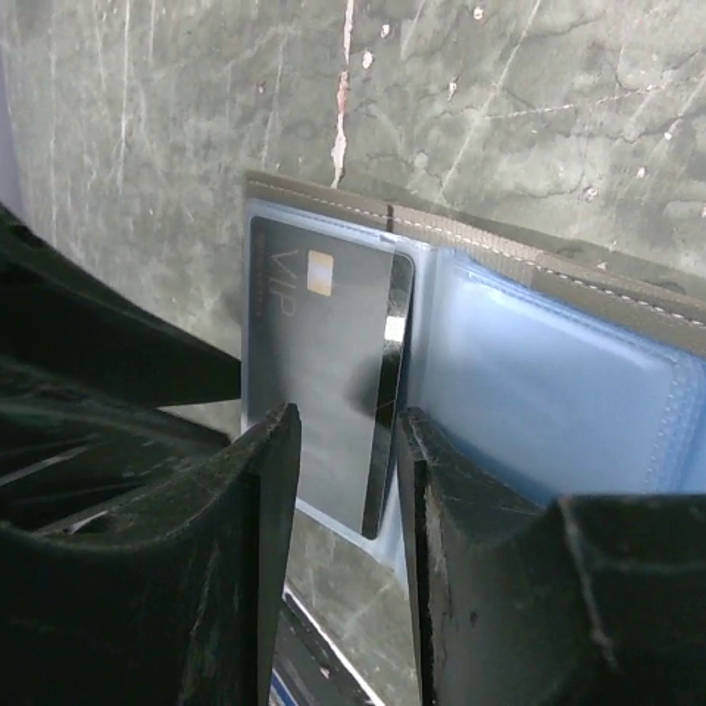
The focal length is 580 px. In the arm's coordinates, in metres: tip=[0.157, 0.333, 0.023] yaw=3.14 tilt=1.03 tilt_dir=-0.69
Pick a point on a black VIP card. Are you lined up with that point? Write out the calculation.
Black VIP card: pixel (328, 297)
Where the gripper would land if lowered vertically: (375, 409)
Gap right in the picture ≈ -0.015 m
Gap up in the picture ≈ 0.028 m
Picture right, in the arm's axes = (cos(yaw), sin(yaw)) = (cos(3.14), sin(3.14)) = (-1.000, 0.002)
Picture up, in the arm's axes = (-sin(yaw), cos(yaw)) = (-0.002, -1.000)
Move = gap right × picture right + gap up × picture up = -0.015 × (-1.000, 0.002) + 0.028 × (-0.002, -1.000) = (0.015, -0.028) m
Target = tip + move = (0.157, 0.333) + (0.015, -0.028) = (0.172, 0.305) m
Distance to move = √(0.015² + (-0.028)²) = 0.032 m
Lined up (within 0.02 m)? 0.032 ≥ 0.02, so no
